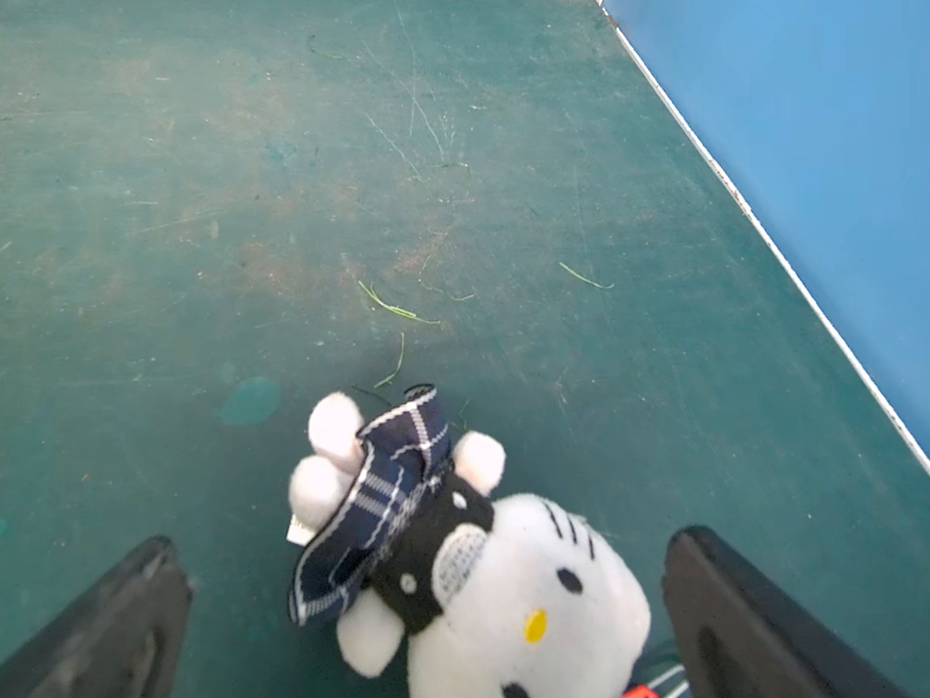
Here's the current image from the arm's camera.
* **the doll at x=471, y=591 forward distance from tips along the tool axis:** 1.5 centimetres
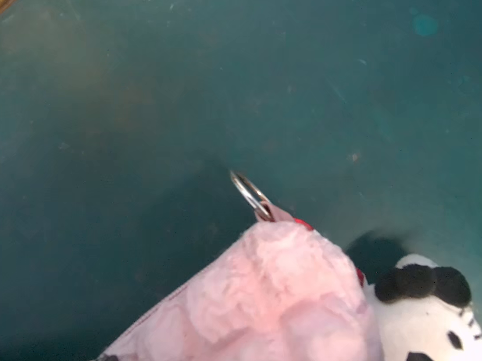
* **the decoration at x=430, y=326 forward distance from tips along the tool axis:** 1.9 centimetres
